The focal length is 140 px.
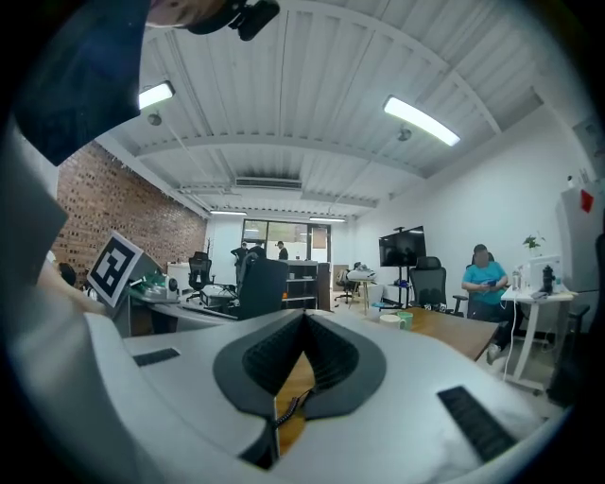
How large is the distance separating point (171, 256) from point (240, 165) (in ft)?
9.528

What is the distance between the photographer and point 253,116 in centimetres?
149.6

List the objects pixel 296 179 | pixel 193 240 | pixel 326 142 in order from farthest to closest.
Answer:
pixel 193 240 → pixel 296 179 → pixel 326 142

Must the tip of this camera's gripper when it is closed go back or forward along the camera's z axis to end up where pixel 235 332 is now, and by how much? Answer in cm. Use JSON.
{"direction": "back", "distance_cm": 4.1}

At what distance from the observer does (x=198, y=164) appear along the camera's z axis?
2177mm

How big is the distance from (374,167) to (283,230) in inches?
121.08

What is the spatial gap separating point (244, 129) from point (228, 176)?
1.249 metres

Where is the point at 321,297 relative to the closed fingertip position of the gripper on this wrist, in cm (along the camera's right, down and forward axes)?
(34.7, 96.8, 233.3)

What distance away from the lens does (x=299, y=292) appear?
2.286 meters

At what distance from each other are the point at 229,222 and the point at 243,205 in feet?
2.704

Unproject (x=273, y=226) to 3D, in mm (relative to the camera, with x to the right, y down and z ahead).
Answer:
(-930, -443, 4476)

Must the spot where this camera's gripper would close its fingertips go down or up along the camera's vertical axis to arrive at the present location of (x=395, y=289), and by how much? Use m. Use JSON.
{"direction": "down", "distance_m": 1.106}

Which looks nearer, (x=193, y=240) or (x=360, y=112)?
(x=360, y=112)

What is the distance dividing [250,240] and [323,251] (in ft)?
7.715

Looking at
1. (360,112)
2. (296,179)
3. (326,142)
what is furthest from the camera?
(296,179)

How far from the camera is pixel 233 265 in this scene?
169.08 inches

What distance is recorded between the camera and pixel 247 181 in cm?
275.8

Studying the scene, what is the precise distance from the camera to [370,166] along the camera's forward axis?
2432 millimetres

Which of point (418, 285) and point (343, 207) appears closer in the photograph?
point (418, 285)

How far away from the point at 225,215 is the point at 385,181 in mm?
4863

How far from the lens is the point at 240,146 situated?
1832 millimetres

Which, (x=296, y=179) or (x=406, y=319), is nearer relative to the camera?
(x=406, y=319)

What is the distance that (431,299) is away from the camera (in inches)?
50.70

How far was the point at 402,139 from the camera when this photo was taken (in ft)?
4.584

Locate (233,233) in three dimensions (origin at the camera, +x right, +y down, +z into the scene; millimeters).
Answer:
(-2289, -242, 4472)

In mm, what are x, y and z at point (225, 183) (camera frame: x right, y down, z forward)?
(-1831, -1337, 3013)

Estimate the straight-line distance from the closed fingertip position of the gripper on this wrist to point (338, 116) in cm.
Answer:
223.2
